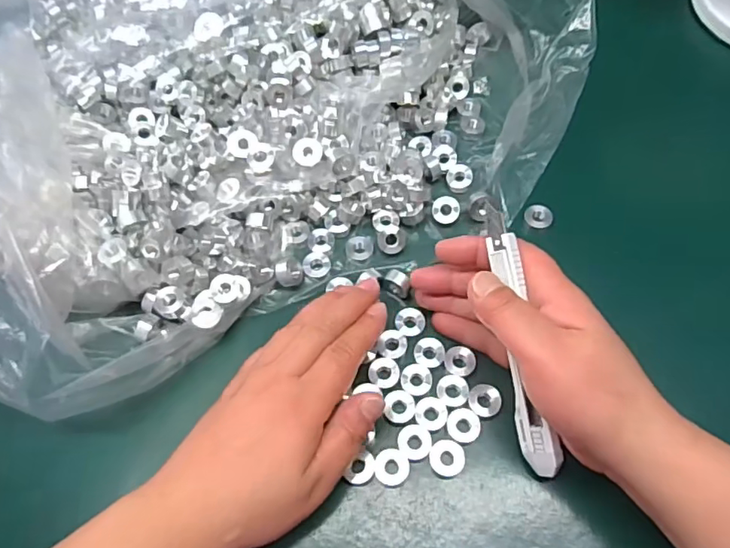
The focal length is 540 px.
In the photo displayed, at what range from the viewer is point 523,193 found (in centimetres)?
35.3

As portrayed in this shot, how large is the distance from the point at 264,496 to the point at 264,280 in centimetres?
13.5

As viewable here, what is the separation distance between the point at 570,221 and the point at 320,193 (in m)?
0.535

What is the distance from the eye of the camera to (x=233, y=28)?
386mm

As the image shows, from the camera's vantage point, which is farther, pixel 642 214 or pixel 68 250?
pixel 642 214

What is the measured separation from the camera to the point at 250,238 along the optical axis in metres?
0.343

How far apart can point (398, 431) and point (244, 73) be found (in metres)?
0.258

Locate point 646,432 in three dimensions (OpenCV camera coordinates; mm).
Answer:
(118, 66, 225)

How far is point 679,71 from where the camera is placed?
62.7cm

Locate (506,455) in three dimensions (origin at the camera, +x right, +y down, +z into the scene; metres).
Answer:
(0.077, 0.098, 0.290)

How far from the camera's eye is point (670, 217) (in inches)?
26.88

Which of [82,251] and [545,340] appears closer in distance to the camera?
[545,340]

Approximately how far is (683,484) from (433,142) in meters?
0.256

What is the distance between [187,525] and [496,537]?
0.151 m

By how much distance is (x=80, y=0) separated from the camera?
0.425 m

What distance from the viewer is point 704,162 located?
635 mm

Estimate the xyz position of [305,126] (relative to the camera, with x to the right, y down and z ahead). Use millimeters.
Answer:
(-40, -99, 361)

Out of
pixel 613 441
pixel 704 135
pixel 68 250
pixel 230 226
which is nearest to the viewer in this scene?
pixel 613 441

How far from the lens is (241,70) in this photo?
36.9 cm

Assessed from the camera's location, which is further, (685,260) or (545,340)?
(685,260)

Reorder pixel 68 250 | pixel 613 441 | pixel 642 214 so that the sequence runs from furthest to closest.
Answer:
pixel 642 214
pixel 68 250
pixel 613 441

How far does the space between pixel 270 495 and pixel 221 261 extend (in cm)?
15.1

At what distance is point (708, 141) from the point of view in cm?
62.6
